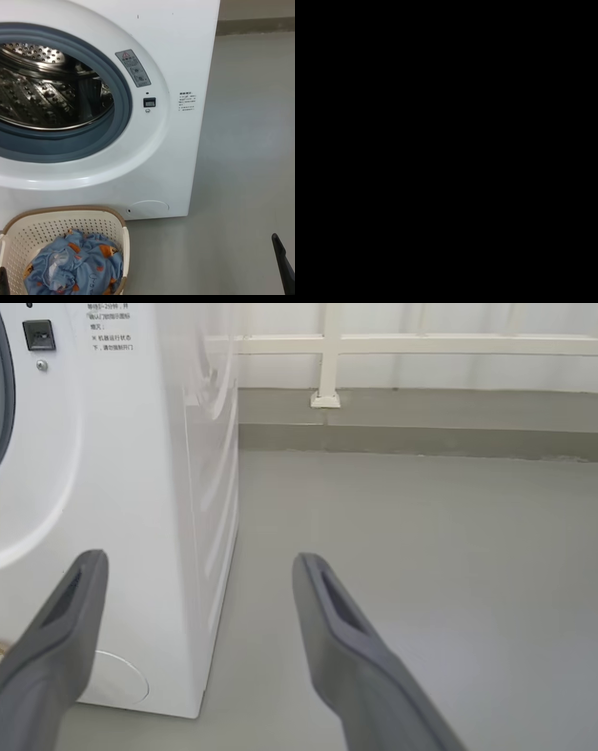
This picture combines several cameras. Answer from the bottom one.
**the depth at the white railed wall at (x=482, y=345)? Round it.**
Around 111cm

**In three-dimensional space, how far apart are the white washing machine at (x=111, y=459) and the white railed wall at (x=482, y=345)? Round it.**
Around 101cm

**From this vantage point, how far off is the white washing machine at (x=111, y=459)? Round it.**
Around 33cm

**Checking: how far is pixel (x=414, y=504) from my camera right now? Round it.**
Around 97cm

**I need to know if pixel (x=43, y=306) is closer than 36cm to the camera.**
Yep

**Quick sanity check: pixel (x=294, y=745) more than 30cm out from the camera?**
Yep

**So how far is pixel (x=414, y=504) from pixel (x=43, y=306)? Round it.**
Around 80cm

